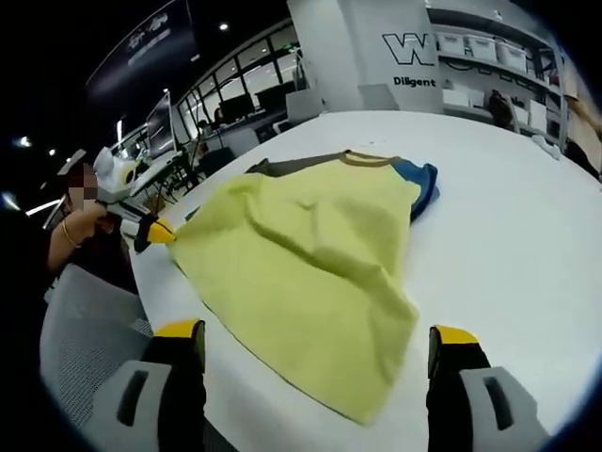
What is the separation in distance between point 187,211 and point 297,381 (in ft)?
1.527

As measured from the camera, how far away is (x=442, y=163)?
31.9 centimetres

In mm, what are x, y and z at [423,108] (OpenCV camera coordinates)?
(1353, -1550, 1771)

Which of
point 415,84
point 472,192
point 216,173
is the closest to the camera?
point 472,192

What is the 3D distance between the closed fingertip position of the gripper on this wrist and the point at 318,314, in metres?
0.042

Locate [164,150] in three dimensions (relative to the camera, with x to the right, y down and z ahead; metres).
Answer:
(-0.541, -0.312, 0.521)

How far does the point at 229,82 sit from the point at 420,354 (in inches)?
201.58

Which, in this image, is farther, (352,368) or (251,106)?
(251,106)

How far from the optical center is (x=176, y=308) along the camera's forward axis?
0.207 metres

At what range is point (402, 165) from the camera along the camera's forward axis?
1.067 ft

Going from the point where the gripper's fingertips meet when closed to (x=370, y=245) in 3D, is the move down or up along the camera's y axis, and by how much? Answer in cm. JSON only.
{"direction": "up", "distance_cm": 4.6}

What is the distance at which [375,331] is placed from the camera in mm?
141

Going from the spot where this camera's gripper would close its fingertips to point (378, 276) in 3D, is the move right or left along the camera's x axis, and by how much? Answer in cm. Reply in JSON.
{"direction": "right", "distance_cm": 4.7}

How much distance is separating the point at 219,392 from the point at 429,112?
275.9 cm

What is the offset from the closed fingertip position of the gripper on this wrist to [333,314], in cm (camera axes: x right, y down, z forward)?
(0.7, 1.3, 3.6)

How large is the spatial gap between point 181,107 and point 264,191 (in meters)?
6.924

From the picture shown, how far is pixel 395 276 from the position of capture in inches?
6.40

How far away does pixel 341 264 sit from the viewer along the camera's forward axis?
19.1cm

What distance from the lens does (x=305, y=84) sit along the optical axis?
6.389ft

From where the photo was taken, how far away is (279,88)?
262.0 cm

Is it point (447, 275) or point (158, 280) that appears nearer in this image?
point (447, 275)

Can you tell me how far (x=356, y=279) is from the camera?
18.1 cm

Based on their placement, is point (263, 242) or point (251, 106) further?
point (251, 106)

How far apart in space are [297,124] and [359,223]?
2222 millimetres

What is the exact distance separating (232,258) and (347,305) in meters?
0.163

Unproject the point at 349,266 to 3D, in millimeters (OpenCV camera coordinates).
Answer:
(35, 30, 186)

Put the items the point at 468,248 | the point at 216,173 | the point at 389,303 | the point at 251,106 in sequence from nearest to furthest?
the point at 389,303, the point at 468,248, the point at 216,173, the point at 251,106
